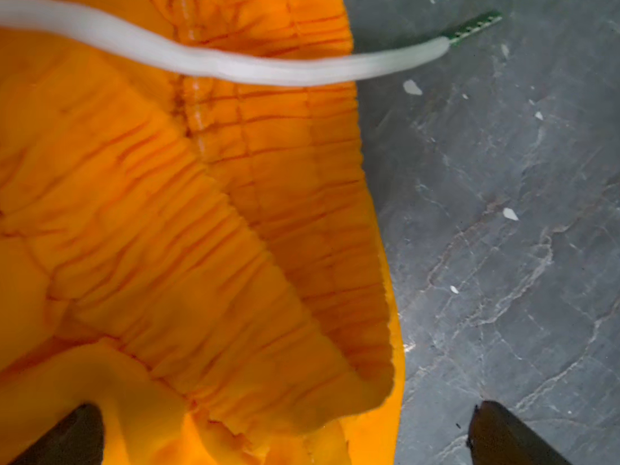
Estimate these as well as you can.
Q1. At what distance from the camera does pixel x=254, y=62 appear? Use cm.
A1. 10

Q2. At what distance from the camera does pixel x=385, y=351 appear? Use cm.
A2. 10

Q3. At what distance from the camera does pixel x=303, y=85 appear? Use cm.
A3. 10

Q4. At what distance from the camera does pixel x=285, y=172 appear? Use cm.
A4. 10

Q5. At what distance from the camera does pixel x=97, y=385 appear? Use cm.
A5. 9

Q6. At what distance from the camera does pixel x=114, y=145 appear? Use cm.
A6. 7

